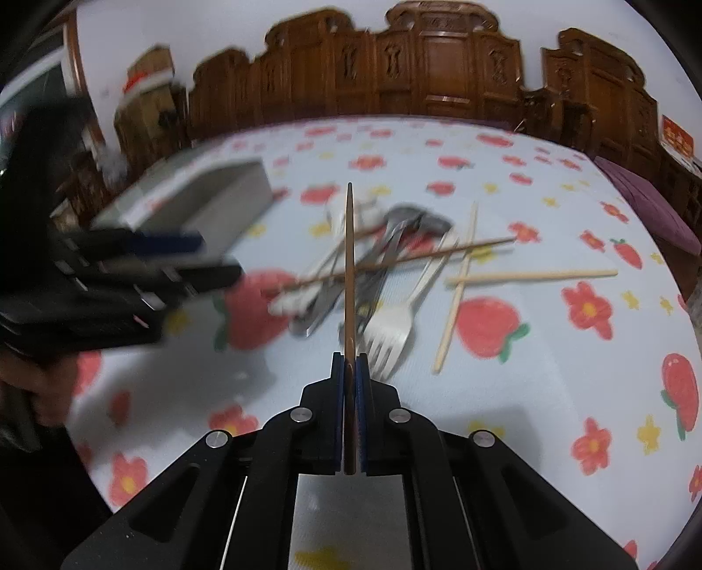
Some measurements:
1. is the surface at (183, 194) closer than 45 cm to the camera
(A) No (B) Yes
(B)
2. What distance separates the surface at (350, 281) from the camera?
(A) 30.1 cm (B) 15.4 cm
(B)
3. Along the viewing direction, how far away is the surface at (396, 502)?
(A) 10.1 cm (B) 18.4 cm
(A)
4. Can you see whether the surface at (161, 380) or the surface at (456, 466) is farther from the camera?
(A) the surface at (161, 380) (B) the surface at (456, 466)
(A)
5. In this picture, how far from the camera is the surface at (190, 282)?
(A) 11.9 cm (B) 25.7 cm (C) 55.6 cm (D) 5.5 cm
(A)
